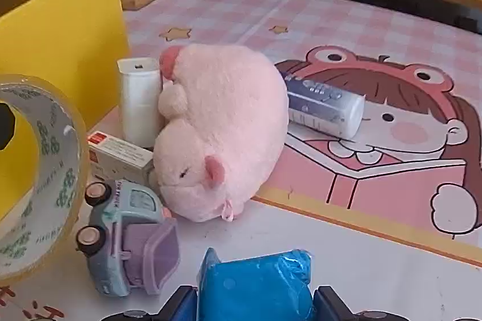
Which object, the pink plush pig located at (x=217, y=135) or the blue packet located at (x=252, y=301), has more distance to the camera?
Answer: Probably the pink plush pig.
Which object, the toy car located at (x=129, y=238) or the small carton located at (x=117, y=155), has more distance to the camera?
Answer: Probably the small carton.
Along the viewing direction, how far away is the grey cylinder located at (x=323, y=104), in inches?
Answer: I'd estimate 11 in.
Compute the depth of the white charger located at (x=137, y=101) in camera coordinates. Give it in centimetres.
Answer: I'd say 25 cm.
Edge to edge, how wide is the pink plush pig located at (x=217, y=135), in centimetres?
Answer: 7 cm wide.
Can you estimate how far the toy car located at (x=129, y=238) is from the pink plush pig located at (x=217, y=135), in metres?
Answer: Estimated: 0.07 m.
